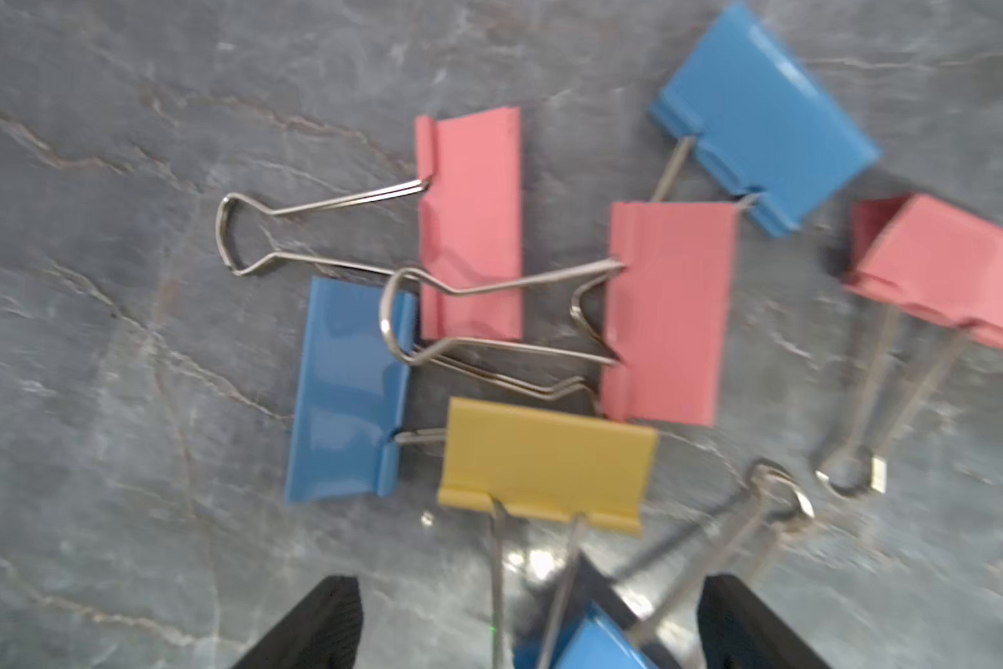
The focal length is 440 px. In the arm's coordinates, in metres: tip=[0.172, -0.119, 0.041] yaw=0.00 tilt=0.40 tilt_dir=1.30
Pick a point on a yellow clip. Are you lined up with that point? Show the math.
Yellow clip: at (562, 466)
Where the gripper would land: (508, 524)
Offset right in the picture ≈ 0.012 m
Offset up in the picture ≈ 0.023 m
Picture right, in the arm's axes = (cos(yaw), sin(yaw)) = (cos(0.00), sin(0.00)) = (1.000, 0.000)
Picture up, in the arm's axes = (-sin(yaw), cos(yaw)) = (0.000, 1.000)
Move = offset right × picture right + offset up × picture up = 0.012 × (1.000, 0.000) + 0.023 × (0.000, 1.000) = (0.012, 0.023) m
New position = tip + move = (0.172, -0.119) + (0.012, 0.023) = (0.184, -0.096) m
Distance to move = √(0.012² + 0.023²) = 0.026 m
Lined up (within 0.02 m)? 0.026 ≥ 0.02, so no
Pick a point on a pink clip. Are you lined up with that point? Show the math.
Pink clip: at (937, 261)
Where the gripper would land: (508, 524)
Offset right in the picture ≈ 0.115 m
Offset up in the picture ≈ 0.071 m
Picture right, in the arm's axes = (cos(yaw), sin(yaw)) = (cos(0.00), sin(0.00)) = (1.000, 0.000)
Picture up, in the arm's axes = (-sin(yaw), cos(yaw)) = (0.000, 1.000)
Move = offset right × picture right + offset up × picture up = 0.115 × (1.000, 0.000) + 0.071 × (0.000, 1.000) = (0.115, 0.071) m
New position = tip + move = (0.172, -0.119) + (0.115, 0.071) = (0.287, -0.048) m
Distance to move = √(0.115² + 0.071²) = 0.135 m
Lined up (within 0.02 m)? 0.135 ≥ 0.02, so no
